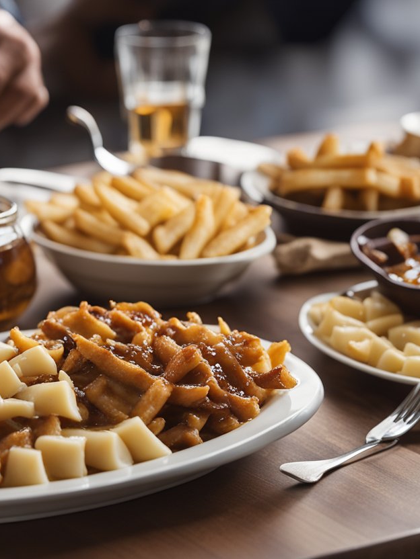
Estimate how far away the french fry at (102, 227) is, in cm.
135.1
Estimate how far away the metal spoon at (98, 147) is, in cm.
155.3
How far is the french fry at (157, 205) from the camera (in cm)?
134.6
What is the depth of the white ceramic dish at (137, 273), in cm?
133.8
